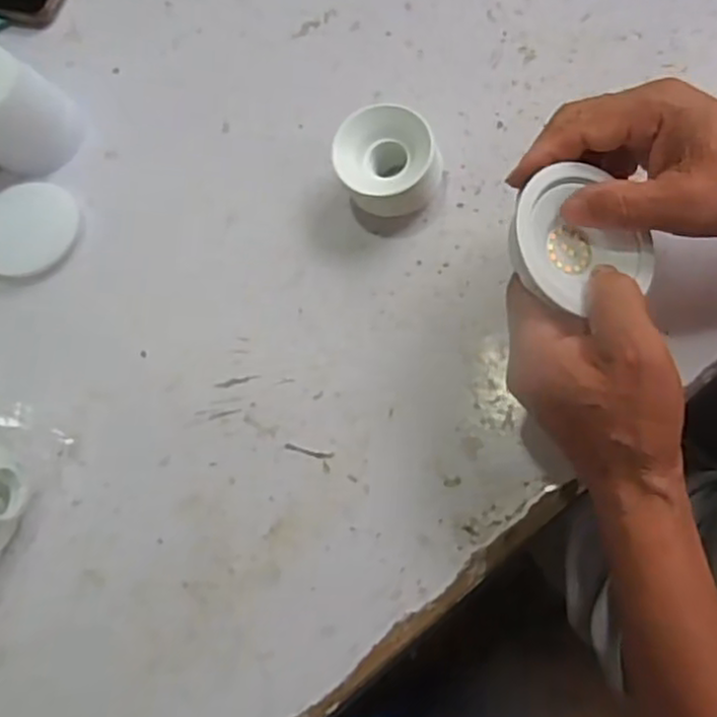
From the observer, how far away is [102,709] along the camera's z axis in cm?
42.6

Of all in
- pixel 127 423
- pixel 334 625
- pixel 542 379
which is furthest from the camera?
pixel 127 423

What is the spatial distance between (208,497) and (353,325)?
0.382ft

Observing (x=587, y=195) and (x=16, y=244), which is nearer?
(x=587, y=195)

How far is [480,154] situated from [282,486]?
0.221 meters

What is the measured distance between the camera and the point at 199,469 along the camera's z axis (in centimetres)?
43.7

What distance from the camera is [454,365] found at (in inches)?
16.46

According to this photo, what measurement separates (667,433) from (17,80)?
0.421 meters

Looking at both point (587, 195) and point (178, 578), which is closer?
point (587, 195)

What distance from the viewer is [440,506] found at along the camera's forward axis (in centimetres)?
40.3

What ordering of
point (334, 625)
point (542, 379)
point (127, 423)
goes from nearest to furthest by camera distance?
point (542, 379)
point (334, 625)
point (127, 423)

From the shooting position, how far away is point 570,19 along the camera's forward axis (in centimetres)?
44.8

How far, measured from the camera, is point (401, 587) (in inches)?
15.67

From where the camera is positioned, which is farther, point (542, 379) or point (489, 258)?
point (489, 258)

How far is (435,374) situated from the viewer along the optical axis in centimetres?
42.0

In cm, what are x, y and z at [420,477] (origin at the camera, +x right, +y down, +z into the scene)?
(3.6, 6.0, 40.9)

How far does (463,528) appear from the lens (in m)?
0.396

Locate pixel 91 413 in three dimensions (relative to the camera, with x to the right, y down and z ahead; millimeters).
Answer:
(-141, 25, 460)

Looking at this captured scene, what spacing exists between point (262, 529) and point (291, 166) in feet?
0.696

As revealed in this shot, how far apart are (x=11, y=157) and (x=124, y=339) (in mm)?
137

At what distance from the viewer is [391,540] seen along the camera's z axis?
40.4 cm

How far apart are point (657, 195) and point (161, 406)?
294mm

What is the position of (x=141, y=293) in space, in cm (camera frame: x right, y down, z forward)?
(-12.2, -4.2, 47.1)
